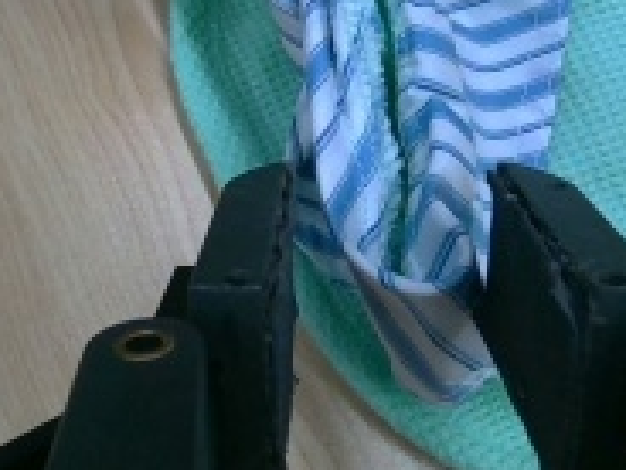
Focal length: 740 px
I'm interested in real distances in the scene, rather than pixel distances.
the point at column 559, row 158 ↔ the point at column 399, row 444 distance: 7.0 centimetres.
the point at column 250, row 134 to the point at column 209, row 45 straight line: 2.4 centimetres.
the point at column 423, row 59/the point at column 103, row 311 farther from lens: The point at column 103, row 311.
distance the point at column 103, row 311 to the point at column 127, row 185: 2.7 centimetres.
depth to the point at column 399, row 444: 14.9 centimetres.
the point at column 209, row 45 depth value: 16.6 centimetres.
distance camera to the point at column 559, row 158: 16.0 centimetres.
